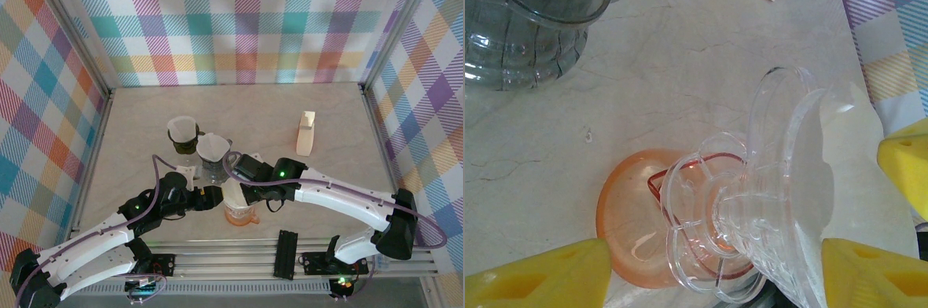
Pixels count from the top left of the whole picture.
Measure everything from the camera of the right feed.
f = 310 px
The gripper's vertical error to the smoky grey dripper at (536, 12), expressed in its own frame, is 64 millimetres up.
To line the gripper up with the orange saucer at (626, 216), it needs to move 64 millimetres to the left.
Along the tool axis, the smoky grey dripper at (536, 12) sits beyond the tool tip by 62 millimetres.
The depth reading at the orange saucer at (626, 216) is 231 millimetres.
